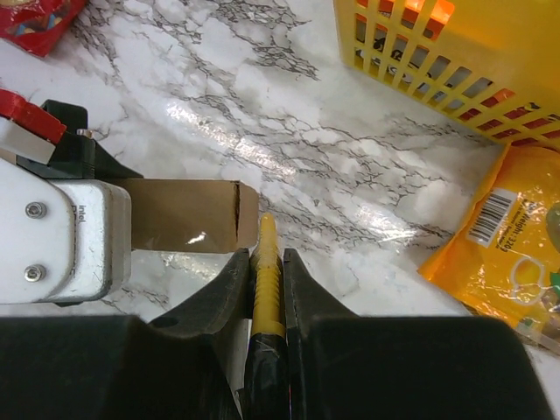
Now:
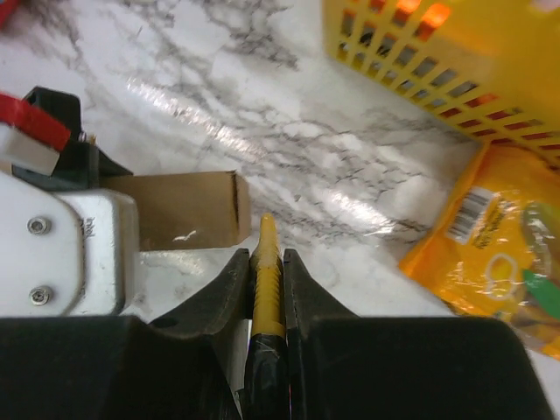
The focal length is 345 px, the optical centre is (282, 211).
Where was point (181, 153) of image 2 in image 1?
[205, 160]
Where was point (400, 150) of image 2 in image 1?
[419, 154]
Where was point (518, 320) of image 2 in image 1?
[551, 329]
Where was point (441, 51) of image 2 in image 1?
[451, 48]
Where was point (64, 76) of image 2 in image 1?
[101, 91]
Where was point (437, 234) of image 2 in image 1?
[459, 236]
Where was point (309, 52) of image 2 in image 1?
[328, 62]
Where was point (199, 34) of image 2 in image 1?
[224, 49]
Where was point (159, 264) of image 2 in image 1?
[183, 267]
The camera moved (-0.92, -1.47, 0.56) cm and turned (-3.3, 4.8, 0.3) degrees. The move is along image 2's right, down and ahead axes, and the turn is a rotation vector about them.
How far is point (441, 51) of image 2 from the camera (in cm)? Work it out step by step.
In image 1: (451, 48)
Lens distortion: small
Corrected for the turn = (451, 48) rotated by (3.3, -4.8, -0.3) degrees = (420, 29)
Parallax in y = 29 - 51 = -22 px
Pixels from centre = 29 - 211 = -182 px
Depth = (focal length * move down - pixels from centre * move ahead) / parallax = (345 * (-1.47) - (-182) * 0.56) / (-22) = (-507.15 - (-101.92)) / (-22) = -405.23 / (-22) = 18.4 cm
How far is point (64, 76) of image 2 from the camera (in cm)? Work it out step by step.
In image 1: (101, 91)
Lens distortion: small
Corrected for the turn = (101, 91) rotated by (3.3, -4.8, -0.3) degrees = (57, 63)
Parallax in y = 63 - 76 = -13 px
Pixels from centre = 63 - 211 = -148 px
Depth = (focal length * move down - pixels from centre * move ahead) / parallax = (345 * (-1.47) - (-148) * 0.56) / (-13) = (-507.15 - (-82.88)) / (-13) = -424.27 / (-13) = 32.6 cm
